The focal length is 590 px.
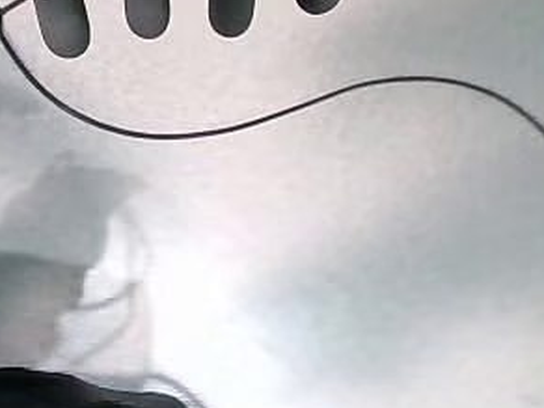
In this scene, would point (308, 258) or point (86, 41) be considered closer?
point (86, 41)

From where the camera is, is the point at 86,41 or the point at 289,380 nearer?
the point at 86,41

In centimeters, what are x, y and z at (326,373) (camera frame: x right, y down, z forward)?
(4.4, 14.4, 53.3)

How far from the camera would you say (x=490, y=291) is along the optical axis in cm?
57.8

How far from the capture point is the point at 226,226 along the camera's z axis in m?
0.53

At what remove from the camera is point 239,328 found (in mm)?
518

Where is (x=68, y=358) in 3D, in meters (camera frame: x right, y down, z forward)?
(-0.168, 0.128, 0.475)

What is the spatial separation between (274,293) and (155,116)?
0.622 feet

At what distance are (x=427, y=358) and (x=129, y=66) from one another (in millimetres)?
370

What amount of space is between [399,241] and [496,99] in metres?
0.17

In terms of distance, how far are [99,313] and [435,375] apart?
0.30 m

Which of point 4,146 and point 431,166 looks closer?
point 4,146

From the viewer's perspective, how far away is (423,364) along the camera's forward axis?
0.56 m

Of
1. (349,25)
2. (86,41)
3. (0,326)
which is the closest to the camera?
(86,41)

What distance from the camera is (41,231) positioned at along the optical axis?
0.48 m

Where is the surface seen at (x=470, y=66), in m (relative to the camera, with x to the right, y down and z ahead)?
(0.189, -0.136, 0.605)

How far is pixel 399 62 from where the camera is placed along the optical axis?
0.59 meters

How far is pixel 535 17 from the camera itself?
2.066 feet

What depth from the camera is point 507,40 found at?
2.029 ft

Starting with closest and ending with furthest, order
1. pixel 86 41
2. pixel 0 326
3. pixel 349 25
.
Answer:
pixel 86 41, pixel 0 326, pixel 349 25

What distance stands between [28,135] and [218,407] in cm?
28.3

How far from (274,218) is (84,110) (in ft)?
0.64

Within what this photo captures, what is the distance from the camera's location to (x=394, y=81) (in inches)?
22.84
